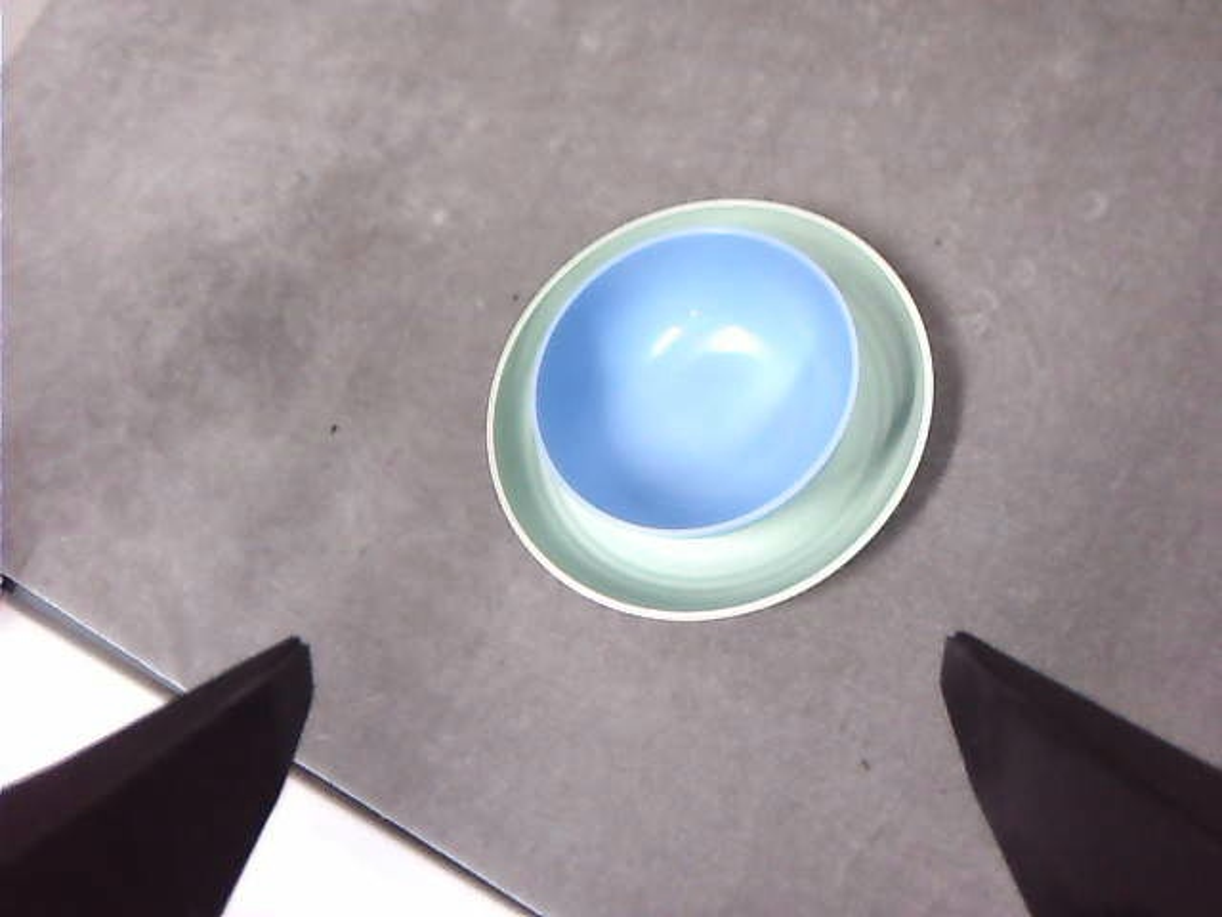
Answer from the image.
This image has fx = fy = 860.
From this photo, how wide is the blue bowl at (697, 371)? Approximately 13.5 centimeters.
